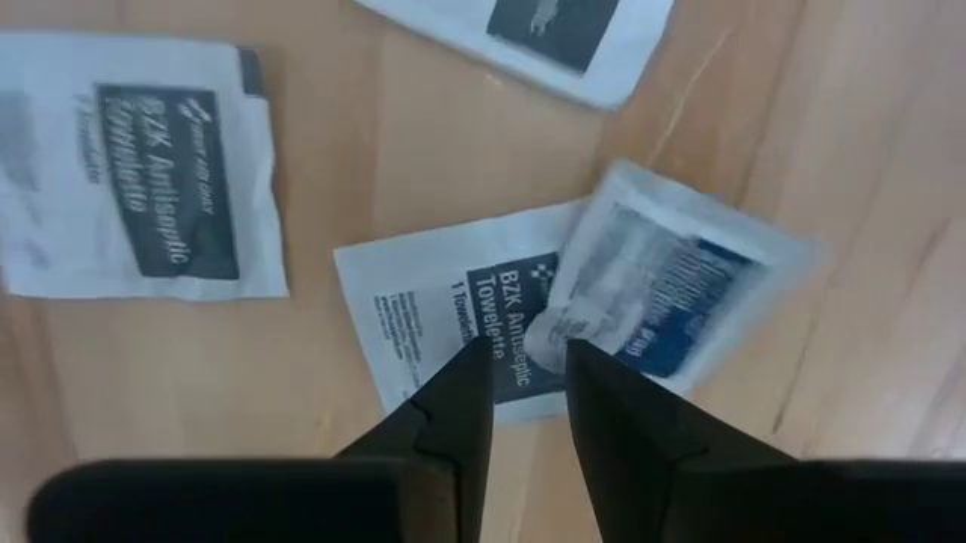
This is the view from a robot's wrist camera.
Input: How close are the fingertips to the white packet near column 139, row 213, distance-wise? Give it in meters. Just the number.
Output: 0.084
